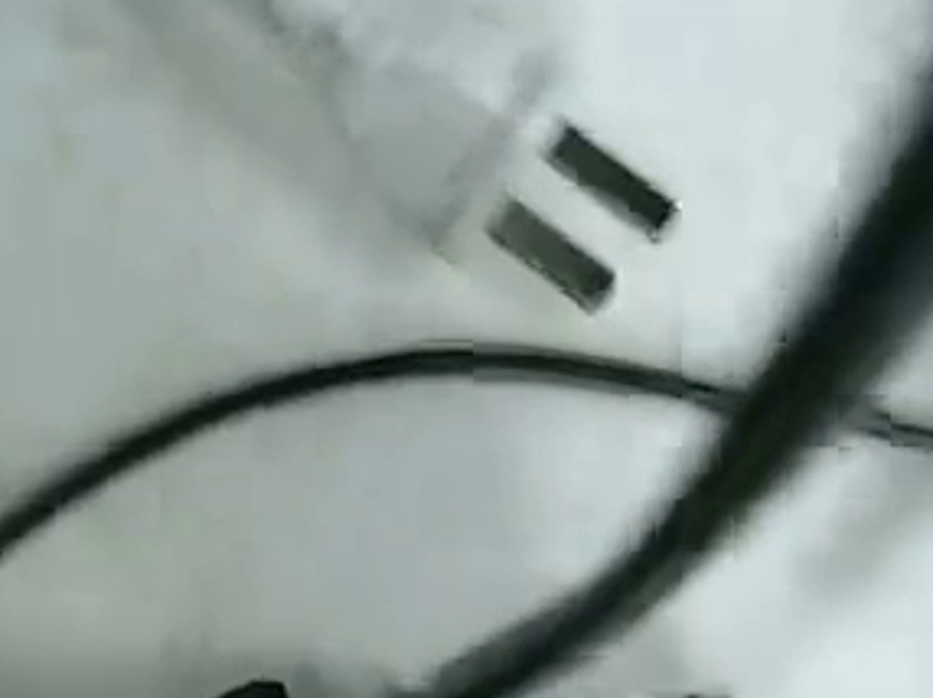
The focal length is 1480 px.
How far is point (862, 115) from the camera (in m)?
0.175
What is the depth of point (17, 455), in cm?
16.3
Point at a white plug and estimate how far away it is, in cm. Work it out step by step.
Position in the image: (438, 86)
Opposite edges: (357, 152), (518, 24)
Apparent size = √((518 − 357)² + (152 − 24)²) = 206 px
True size ≈ 2.5 cm
Distance from the camera = focal length × true size / apparent size = 1480 × 2.5 / 206 = 18.0 cm
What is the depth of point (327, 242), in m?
0.170
